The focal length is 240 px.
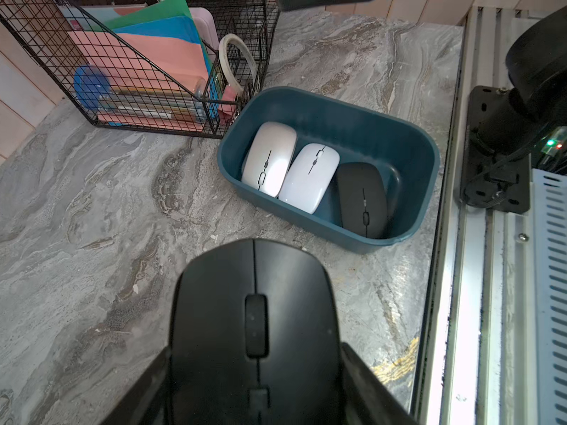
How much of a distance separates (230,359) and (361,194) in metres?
0.28

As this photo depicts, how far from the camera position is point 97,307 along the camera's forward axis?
0.28 m

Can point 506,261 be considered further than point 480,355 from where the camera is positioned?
Yes

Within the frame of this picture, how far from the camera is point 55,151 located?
382mm

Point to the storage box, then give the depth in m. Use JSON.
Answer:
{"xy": [362, 129], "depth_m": 0.344}

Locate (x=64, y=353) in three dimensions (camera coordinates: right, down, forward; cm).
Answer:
(-26.4, 16.0, 25.4)

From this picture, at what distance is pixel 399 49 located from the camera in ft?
1.54

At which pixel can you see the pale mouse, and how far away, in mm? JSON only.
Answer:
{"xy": [270, 159], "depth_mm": 311}

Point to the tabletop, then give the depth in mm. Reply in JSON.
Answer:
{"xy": [69, 220], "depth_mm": 327}

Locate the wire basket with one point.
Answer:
(157, 129)

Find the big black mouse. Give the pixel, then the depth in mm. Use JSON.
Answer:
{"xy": [254, 320], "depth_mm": 70}

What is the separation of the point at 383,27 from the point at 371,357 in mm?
546

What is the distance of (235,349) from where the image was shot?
0.222 feet

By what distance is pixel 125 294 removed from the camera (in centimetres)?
28.4

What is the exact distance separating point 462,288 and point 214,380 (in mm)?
324

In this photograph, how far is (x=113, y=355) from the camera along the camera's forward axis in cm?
25.5

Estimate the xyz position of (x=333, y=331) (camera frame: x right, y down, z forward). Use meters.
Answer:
(0.015, 0.035, 0.076)

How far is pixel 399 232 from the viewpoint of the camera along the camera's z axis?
27.2 cm

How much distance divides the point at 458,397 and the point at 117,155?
21.17 inches

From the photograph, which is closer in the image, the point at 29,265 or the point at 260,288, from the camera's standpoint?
the point at 260,288

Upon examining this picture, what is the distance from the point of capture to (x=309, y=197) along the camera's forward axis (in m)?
0.32

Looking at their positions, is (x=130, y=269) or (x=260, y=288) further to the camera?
(x=130, y=269)
